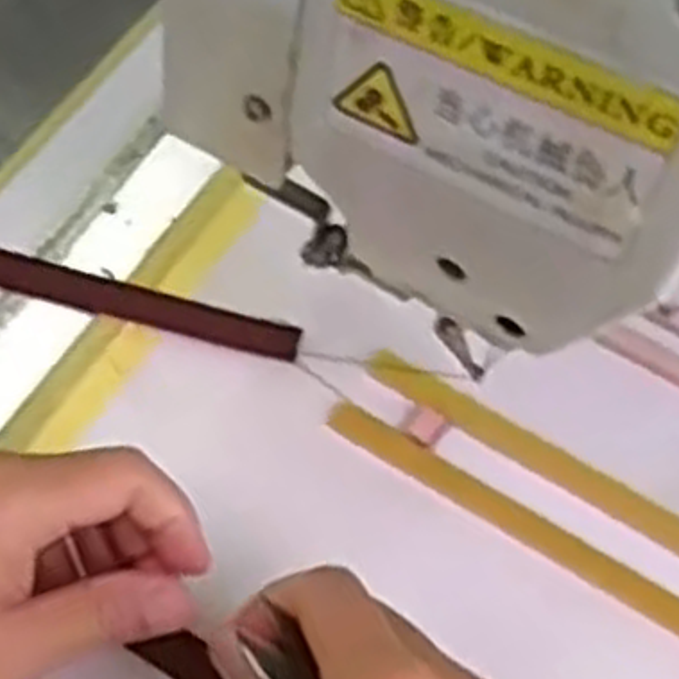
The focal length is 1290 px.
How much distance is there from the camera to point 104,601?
0.39 metres

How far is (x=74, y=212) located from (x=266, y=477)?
140 millimetres

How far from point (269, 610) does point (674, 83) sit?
0.652ft

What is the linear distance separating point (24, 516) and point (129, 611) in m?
0.04

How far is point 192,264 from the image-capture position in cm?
51.2

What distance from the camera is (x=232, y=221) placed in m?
0.52

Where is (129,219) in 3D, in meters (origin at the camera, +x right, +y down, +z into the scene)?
(-0.086, -0.049, 0.520)

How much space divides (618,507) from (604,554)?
19 millimetres

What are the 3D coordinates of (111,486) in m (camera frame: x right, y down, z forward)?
(-0.070, 0.045, 0.391)

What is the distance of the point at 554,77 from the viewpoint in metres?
0.29

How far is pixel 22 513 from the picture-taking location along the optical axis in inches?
14.73

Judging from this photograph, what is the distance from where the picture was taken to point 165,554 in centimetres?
40.7

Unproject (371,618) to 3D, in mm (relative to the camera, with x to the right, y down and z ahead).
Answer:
(9, 80, 372)

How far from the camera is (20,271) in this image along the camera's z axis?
0.49 metres

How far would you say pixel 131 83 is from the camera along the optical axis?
538mm

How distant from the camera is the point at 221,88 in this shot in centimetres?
36.1
